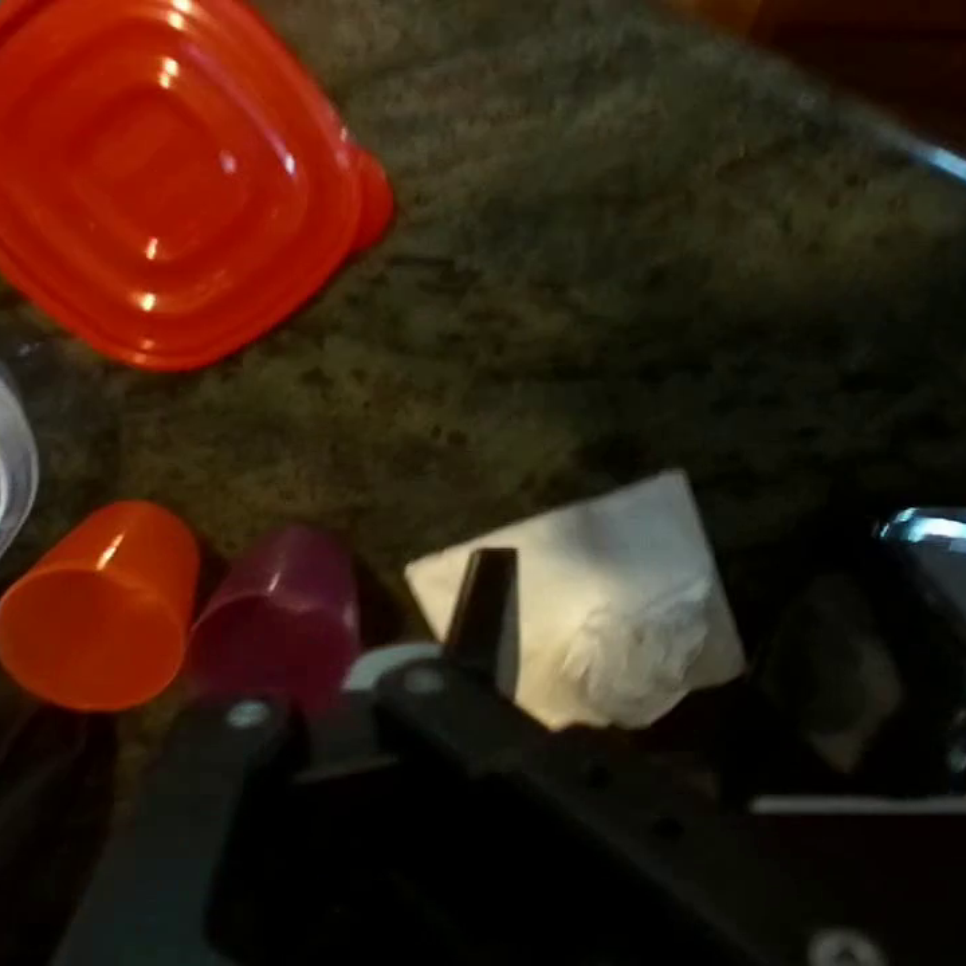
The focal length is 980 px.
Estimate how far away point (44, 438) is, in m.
0.470
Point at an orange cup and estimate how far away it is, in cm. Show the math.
Pixel: (97, 609)
Endpoints: (51, 548), (171, 680)
Apparent span = √((171 − 51)² + (680 − 548)²) = 178 px
Physical span ≈ 7.8 cm
Distance = focal length × physical span ÷ apparent span = 980 × 7.8 ÷ 178 = 42.9 cm
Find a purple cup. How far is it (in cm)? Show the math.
Pixel: (281, 609)
Endpoints: (208, 603), (359, 627)
Apparent span = √((359 − 208)² + (627 − 603)²) = 153 px
Physical span ≈ 6.6 cm
Distance = focal length × physical span ÷ apparent span = 980 × 6.6 ÷ 153 = 42.3 cm
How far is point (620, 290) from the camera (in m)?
0.477
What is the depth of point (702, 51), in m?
0.437
